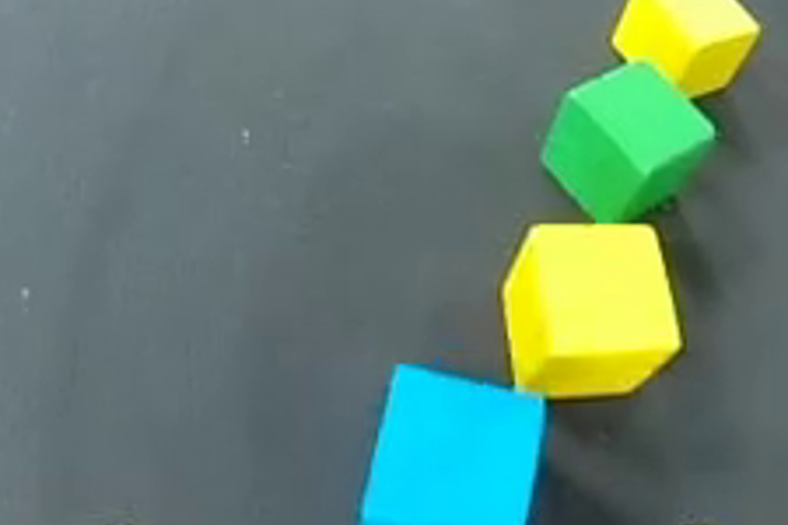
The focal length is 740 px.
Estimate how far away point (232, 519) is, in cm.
14.9
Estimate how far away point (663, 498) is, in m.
0.161
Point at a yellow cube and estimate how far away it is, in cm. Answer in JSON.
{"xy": [590, 288], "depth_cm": 15.0}
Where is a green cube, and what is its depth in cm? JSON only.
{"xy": [628, 141], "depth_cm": 17.3}
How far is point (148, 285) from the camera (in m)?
0.172
